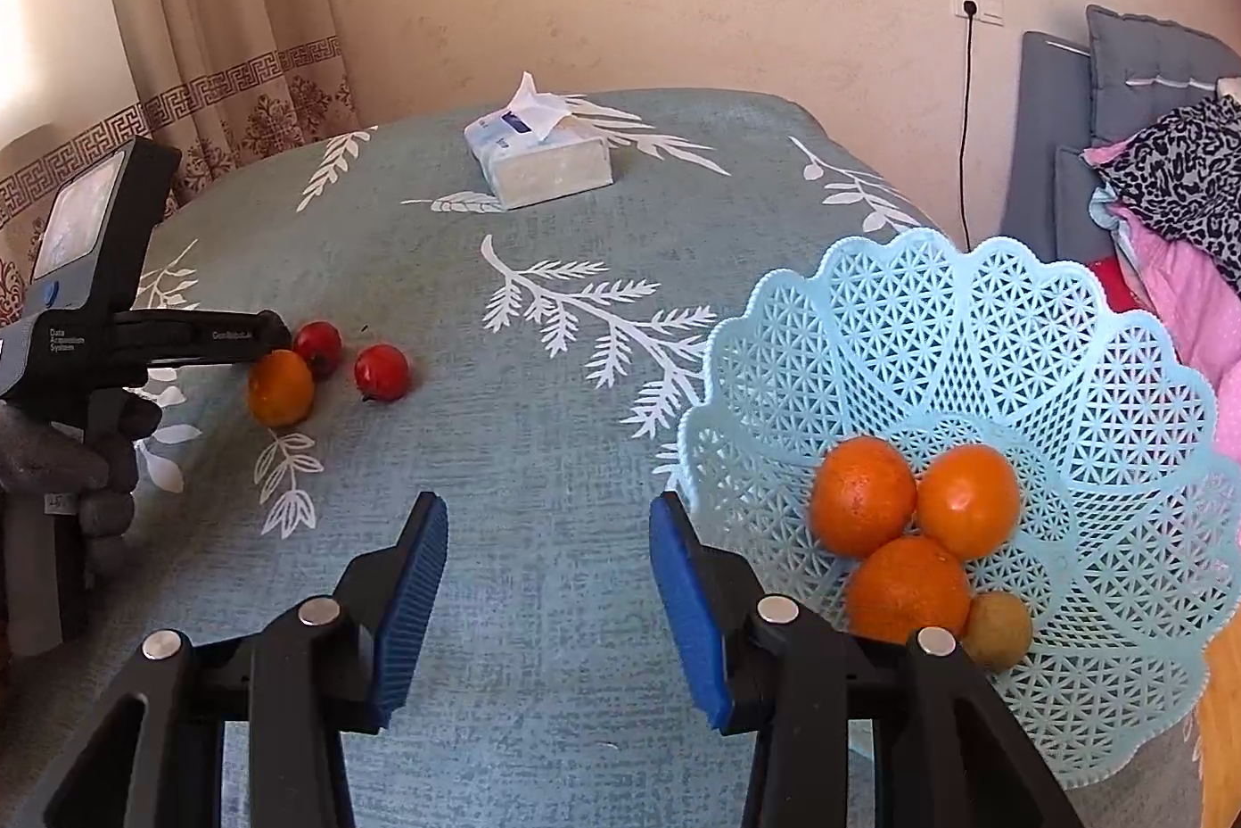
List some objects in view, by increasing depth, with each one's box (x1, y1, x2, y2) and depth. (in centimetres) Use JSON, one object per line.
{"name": "orange fruit", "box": [845, 535, 971, 643], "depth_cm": 11.3}
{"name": "orange fruit", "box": [916, 443, 1021, 561], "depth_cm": 12.0}
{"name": "orange fruit", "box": [808, 436, 916, 559], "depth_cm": 13.8}
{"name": "red tomato", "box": [353, 344, 411, 402], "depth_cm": 25.0}
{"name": "white tissue pack", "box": [464, 73, 612, 210], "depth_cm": 37.7}

